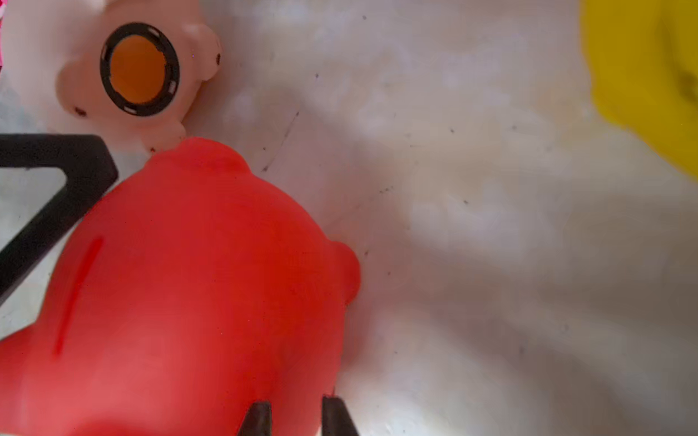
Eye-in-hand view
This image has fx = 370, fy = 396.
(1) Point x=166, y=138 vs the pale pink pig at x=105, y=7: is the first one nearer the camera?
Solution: no
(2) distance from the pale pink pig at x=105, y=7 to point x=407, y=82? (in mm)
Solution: 146
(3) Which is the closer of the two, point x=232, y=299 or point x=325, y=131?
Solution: point x=232, y=299
